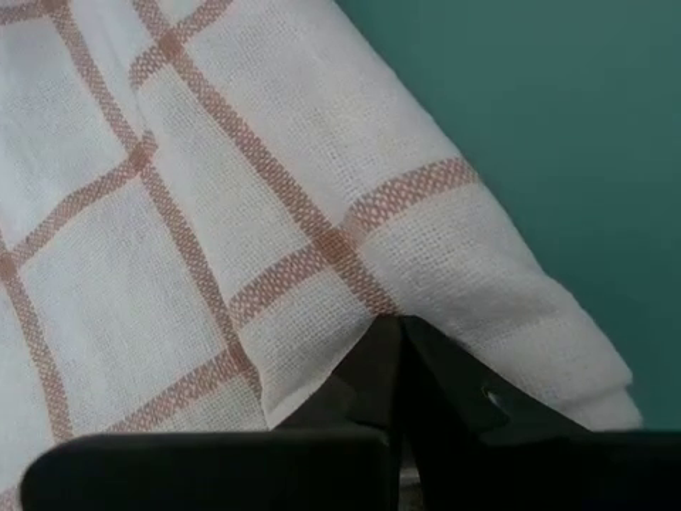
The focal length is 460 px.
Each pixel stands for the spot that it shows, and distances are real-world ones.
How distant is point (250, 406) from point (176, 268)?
1.65 inches

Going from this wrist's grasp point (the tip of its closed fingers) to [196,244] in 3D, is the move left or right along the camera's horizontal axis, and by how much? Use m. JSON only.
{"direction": "left", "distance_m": 0.053}

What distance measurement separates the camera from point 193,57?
12.1cm

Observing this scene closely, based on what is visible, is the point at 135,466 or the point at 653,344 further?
the point at 653,344

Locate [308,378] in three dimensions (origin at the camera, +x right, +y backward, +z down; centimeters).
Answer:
(-0.7, -10.9, 2.9)

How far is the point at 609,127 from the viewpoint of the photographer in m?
0.10

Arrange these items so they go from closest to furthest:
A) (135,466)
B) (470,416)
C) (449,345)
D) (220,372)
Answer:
(135,466)
(470,416)
(449,345)
(220,372)

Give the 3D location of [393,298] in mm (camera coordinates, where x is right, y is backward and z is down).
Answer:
(12, -101, 10)

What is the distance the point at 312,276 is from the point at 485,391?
0.05 meters

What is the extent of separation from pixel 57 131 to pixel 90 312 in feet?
0.18

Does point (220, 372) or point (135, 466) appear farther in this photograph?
point (220, 372)

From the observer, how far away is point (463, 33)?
11.5cm

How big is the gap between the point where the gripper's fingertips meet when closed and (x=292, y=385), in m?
0.03

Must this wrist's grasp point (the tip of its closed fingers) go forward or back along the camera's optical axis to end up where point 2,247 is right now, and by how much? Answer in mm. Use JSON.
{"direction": "forward", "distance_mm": 36}

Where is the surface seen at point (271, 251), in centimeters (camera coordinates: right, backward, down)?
(-1.6, -11.1, -0.1)

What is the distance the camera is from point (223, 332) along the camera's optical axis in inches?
4.77

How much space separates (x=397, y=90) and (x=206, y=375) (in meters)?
0.09

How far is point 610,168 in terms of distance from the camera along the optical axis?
0.10 m

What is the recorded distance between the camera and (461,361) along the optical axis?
79mm

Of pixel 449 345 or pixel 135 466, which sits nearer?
pixel 135 466

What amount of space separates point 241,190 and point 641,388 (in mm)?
106

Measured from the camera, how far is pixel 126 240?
0.13 m

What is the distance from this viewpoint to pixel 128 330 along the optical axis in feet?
0.42

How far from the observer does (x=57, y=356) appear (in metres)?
0.14

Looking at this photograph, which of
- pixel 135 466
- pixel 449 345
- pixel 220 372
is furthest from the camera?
pixel 220 372

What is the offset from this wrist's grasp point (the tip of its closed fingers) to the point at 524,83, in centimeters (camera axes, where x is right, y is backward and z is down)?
(3.0, -0.1, -6.2)

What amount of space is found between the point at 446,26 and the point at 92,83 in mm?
103
